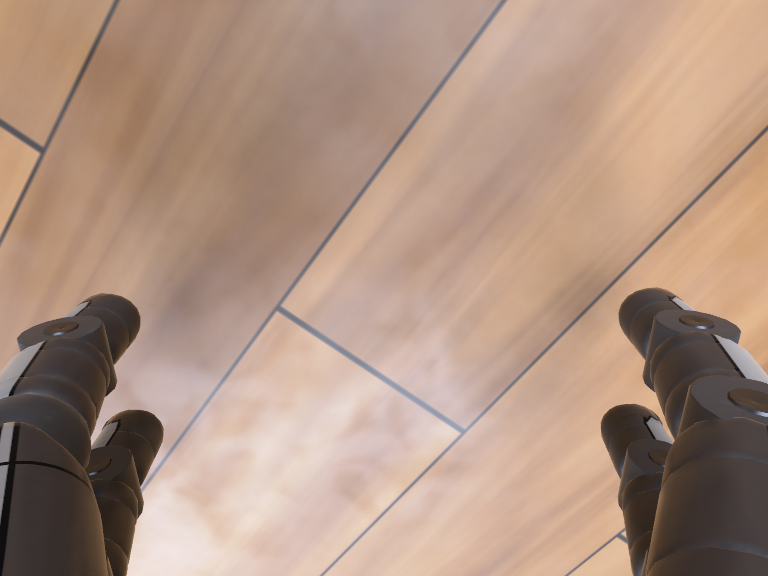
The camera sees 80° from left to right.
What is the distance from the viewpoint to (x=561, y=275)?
163 millimetres

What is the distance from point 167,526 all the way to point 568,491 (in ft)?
0.58

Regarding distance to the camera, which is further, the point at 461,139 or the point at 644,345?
the point at 461,139

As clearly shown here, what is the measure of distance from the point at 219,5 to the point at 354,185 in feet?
0.21

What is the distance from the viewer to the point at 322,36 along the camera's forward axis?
0.14m

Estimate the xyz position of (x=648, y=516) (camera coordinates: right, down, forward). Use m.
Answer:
(0.057, 0.049, 0.099)

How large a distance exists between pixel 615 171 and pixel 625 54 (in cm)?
3.4

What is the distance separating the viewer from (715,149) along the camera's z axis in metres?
0.15

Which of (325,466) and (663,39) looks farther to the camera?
(325,466)

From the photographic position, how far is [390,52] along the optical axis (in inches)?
5.47

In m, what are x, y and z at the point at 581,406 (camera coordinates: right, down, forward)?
(0.078, 0.047, 0.182)

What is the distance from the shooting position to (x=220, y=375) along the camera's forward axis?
17.8cm

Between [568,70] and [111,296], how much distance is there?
0.483ft

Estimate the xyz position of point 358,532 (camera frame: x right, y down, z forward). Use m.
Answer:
(-0.011, 0.109, 0.205)

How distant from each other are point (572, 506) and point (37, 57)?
0.26m

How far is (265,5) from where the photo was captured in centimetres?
13.5

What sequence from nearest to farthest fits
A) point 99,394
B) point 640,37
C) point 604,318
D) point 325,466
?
point 99,394
point 640,37
point 604,318
point 325,466

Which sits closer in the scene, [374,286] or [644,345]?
[644,345]

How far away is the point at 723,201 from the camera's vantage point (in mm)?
154

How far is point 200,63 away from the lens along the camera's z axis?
0.14 m

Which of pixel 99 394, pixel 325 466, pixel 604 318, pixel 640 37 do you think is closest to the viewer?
pixel 99 394

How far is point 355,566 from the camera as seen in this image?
0.21 m

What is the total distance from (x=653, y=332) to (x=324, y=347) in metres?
0.11
